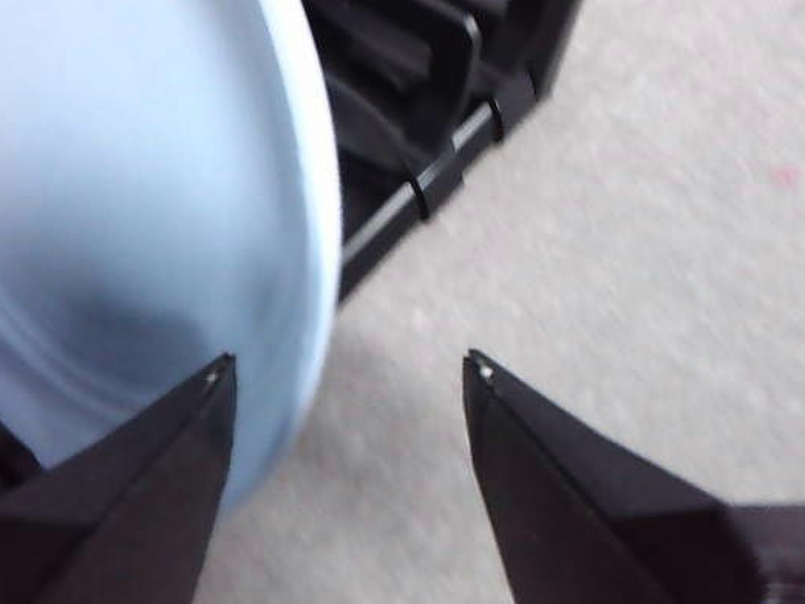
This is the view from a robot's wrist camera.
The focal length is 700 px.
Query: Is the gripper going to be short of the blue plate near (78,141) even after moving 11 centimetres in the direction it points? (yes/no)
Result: No
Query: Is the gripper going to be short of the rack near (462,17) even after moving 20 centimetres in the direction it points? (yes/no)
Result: No
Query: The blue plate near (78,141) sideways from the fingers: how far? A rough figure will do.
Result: 7 centimetres to the left
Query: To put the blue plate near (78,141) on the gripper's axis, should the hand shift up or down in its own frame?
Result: Up
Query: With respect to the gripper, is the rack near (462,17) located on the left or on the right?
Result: Right
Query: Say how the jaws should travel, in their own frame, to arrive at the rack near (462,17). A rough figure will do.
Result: 4 centimetres to the right, 6 centimetres up, 12 centimetres forward
